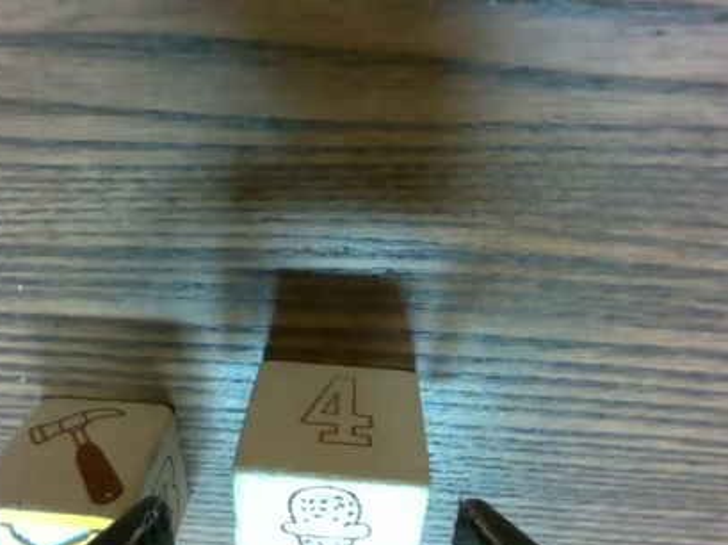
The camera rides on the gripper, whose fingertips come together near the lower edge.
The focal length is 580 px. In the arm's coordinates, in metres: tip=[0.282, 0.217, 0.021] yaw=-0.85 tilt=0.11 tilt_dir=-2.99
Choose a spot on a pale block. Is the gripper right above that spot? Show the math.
Pale block: pixel (330, 458)
Spot straight below the gripper: (308, 530)
Error right in the image ≈ 0.004 m
Error up in the image ≈ 0.014 m
Image right, in the arm's axes = (cos(yaw), sin(yaw)) = (cos(-0.85), sin(-0.85)) = (0.660, -0.751)
Image up, in the arm's axes = (-sin(yaw), cos(yaw)) = (0.751, 0.660)
Move = error right × image right + error up × image up = 0.004 × (0.660, -0.751) + 0.014 × (0.751, 0.660) = (0.013, 0.006) m
New position = tip + move = (0.282, 0.217) + (0.013, 0.006) = (0.295, 0.223) m
Distance to move = √(0.013² + 0.006²) = 0.014 m
Lined up (within 0.02 m)? 0.014 < 0.02, so yes
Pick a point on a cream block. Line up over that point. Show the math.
Cream block: pixel (75, 479)
Spot straight below the gripper: (308, 530)
Error right in the image ≈ -0.041 m
Error up in the image ≈ 0.002 m
Image right, in the arm's axes = (cos(yaw), sin(yaw)) = (cos(-0.85), sin(-0.85)) = (0.660, -0.751)
Image up, in the arm's axes = (-sin(yaw), cos(yaw)) = (0.751, 0.660)
Move = error right × image right + error up × image up = -0.041 × (0.660, -0.751) + 0.002 × (0.751, 0.660) = (-0.026, 0.032) m
New position = tip + move = (0.282, 0.217) + (-0.026, 0.032) = (0.256, 0.249) m
Distance to move = √((-0.026)² + 0.032²) = 0.041 m
Lined up before moving (within 0.02 m)? 0.041 ≥ 0.02, so no
